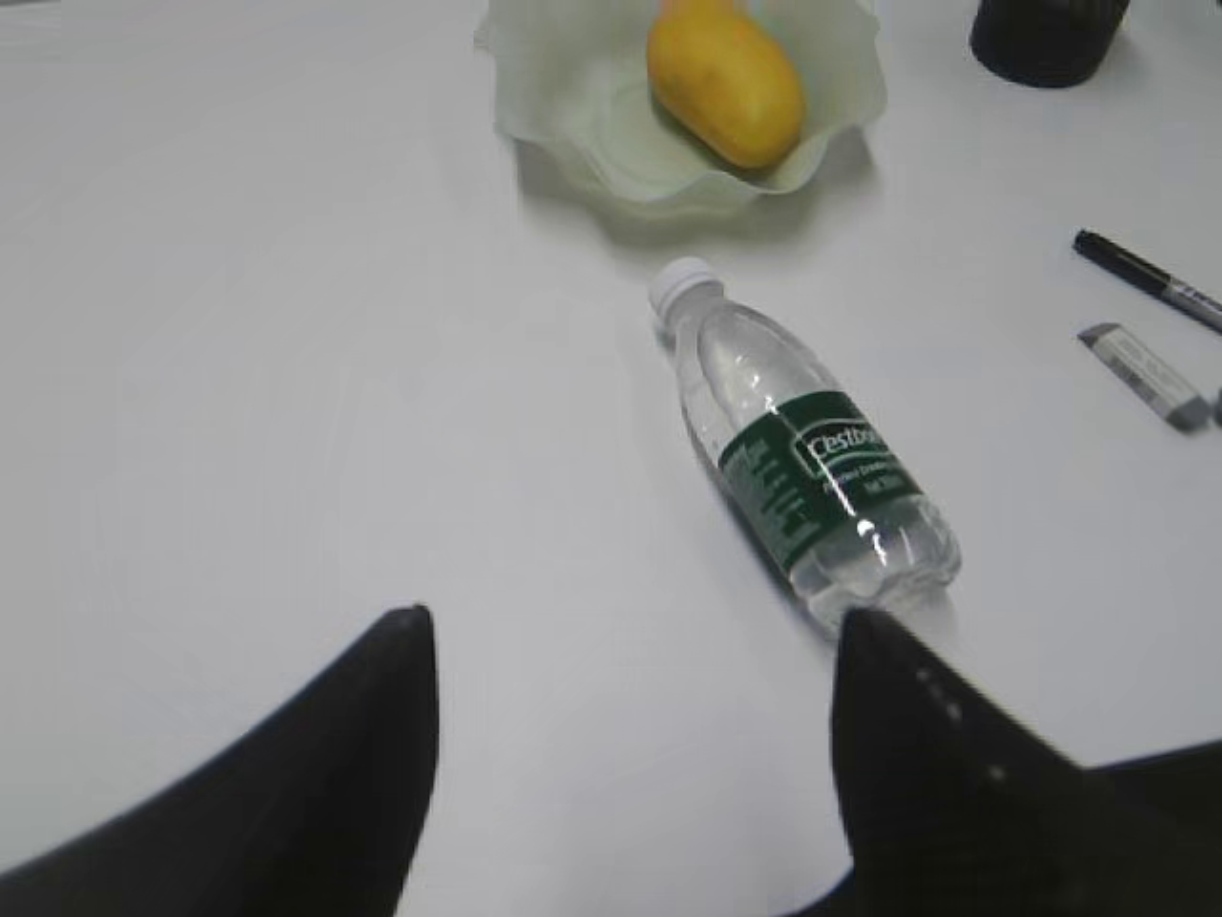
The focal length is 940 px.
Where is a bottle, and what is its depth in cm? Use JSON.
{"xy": [810, 459], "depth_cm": 34.9}
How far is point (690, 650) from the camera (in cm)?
35.7
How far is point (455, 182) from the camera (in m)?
0.503
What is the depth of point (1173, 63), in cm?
55.8
